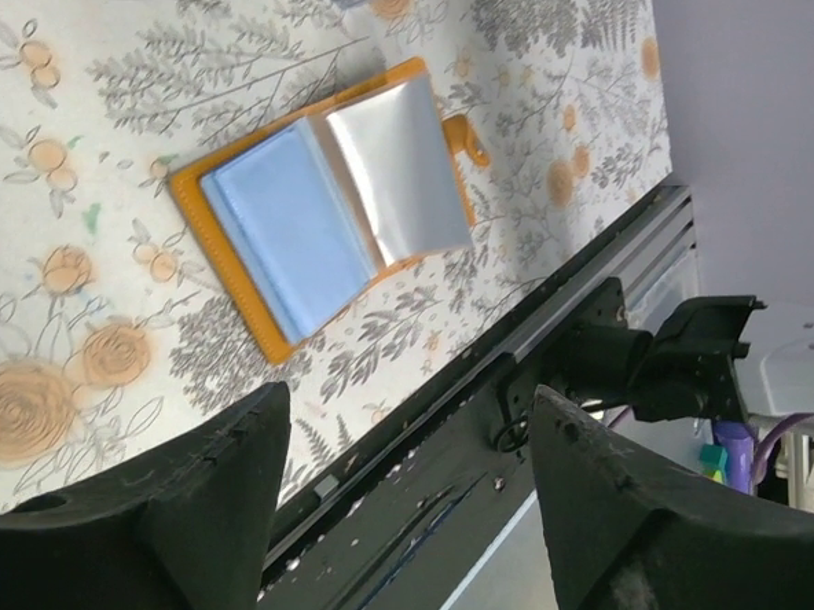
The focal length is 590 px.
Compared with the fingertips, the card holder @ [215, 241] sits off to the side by 8.9 centimeters left.
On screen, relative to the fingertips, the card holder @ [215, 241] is higher.
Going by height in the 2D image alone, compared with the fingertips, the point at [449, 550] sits lower.
